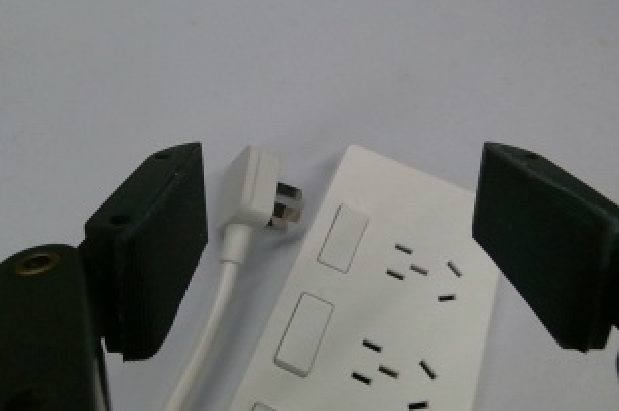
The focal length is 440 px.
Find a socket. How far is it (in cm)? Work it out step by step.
Pixel: (374, 337)
Edge pixels: (290, 276), (480, 354)
Span in the image = sqrt((480 - 290)**2 + (354 - 276)**2) = 205 px
Real span ~ 8.3 cm
Depth = focal length * real span / span in the image = 440 * 8.3 / 205 = 17.8 cm
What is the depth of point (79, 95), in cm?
24.7
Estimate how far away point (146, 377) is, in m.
0.183
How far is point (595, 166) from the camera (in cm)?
25.5
